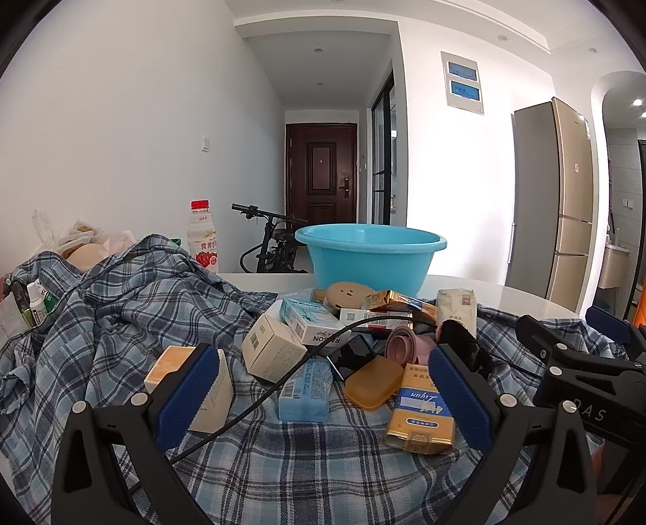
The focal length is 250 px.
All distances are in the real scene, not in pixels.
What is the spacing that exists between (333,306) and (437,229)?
1.42m

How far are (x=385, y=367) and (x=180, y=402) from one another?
210 millimetres

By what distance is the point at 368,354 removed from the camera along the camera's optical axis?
24.8cm

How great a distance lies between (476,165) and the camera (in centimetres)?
131.8

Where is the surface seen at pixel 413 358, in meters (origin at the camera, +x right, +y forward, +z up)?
(0.096, 0.242, -0.101)

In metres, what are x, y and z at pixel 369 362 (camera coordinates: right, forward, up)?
(0.048, 0.245, -0.104)

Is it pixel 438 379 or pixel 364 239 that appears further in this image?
pixel 364 239

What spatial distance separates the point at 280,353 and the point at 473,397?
0.18 metres

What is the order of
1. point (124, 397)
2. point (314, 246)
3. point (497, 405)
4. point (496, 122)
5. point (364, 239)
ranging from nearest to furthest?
point (497, 405)
point (124, 397)
point (314, 246)
point (364, 239)
point (496, 122)

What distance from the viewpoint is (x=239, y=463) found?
13.4 cm

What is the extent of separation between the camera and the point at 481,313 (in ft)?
1.04

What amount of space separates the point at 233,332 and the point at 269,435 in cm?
16.7

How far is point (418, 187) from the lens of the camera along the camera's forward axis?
1.48 metres

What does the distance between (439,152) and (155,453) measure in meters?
1.72

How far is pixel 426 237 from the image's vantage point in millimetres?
605

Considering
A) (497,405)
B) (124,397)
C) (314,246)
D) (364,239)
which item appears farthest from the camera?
(364,239)

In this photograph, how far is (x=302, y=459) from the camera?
14.8 centimetres

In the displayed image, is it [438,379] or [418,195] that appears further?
[418,195]

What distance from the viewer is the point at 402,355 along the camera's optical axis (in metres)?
0.25

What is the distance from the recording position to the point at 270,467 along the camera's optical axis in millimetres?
136

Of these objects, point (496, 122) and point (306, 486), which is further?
point (496, 122)

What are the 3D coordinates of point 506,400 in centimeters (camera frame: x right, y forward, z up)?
(6.2, 5.9, -4.6)

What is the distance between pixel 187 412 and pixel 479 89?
1.94 m
